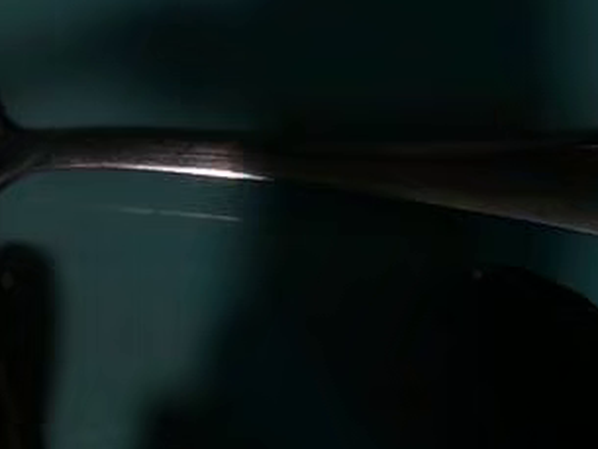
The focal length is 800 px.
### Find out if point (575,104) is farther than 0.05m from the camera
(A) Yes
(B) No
A

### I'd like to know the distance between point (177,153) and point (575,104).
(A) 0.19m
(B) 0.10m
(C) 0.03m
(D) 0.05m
D

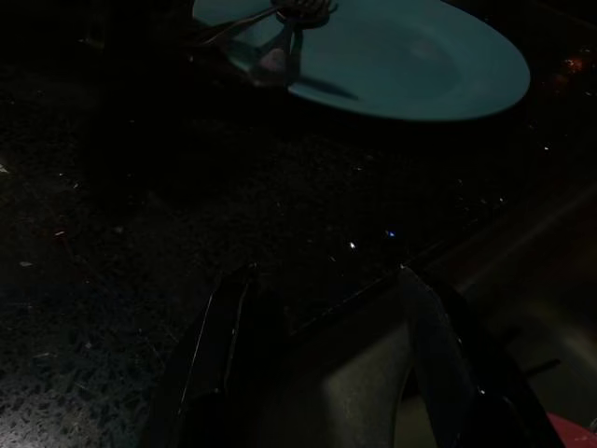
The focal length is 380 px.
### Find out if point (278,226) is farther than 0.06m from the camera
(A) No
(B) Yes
B

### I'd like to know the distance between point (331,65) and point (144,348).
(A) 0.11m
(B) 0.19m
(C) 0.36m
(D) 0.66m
B

